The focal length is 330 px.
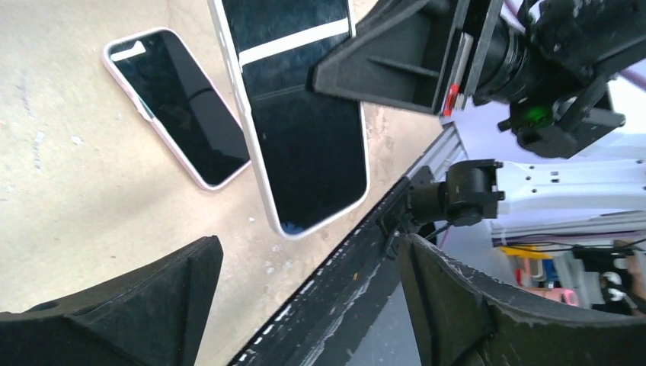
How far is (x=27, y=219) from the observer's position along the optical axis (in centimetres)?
22.4

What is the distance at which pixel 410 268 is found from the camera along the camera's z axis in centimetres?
13.2

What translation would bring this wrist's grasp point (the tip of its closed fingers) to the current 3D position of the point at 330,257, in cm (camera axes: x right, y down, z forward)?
(1.2, 6.6, 27.3)

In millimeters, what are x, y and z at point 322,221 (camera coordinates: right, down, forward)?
(-3, 22, 205)

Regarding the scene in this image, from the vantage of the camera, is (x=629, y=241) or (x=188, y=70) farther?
(x=629, y=241)

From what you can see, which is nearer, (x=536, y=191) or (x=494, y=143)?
(x=536, y=191)

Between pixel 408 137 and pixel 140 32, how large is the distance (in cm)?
45.6

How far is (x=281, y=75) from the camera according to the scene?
0.537 feet

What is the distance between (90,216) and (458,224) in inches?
17.56

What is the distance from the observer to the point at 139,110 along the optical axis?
28.2 cm

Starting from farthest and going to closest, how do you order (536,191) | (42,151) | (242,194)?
(536,191), (242,194), (42,151)

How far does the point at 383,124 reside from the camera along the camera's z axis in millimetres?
561

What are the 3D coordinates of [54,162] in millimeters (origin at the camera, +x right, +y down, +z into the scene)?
(-202, -17, 239)

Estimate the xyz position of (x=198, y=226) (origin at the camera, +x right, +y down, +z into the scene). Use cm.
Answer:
(-12.2, 3.7, 30.7)

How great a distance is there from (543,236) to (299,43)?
77.7 centimetres

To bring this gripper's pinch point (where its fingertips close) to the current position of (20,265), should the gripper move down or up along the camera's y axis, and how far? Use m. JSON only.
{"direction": "down", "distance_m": 0.028}

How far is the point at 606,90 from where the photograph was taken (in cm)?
26.5

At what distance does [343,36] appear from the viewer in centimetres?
17.8

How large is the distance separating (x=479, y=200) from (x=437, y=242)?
177 millimetres

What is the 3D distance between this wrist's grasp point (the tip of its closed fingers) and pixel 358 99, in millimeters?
88

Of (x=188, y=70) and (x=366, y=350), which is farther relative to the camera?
(x=366, y=350)

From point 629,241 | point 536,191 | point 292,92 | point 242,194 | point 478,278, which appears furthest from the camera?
point 629,241

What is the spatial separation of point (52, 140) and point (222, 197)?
0.140m

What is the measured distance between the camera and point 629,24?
0.195m

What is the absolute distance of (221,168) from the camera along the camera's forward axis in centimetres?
32.2

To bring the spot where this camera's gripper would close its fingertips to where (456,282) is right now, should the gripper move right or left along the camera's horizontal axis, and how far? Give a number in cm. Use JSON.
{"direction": "right", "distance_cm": 4.3}

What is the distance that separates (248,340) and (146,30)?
1.031 feet
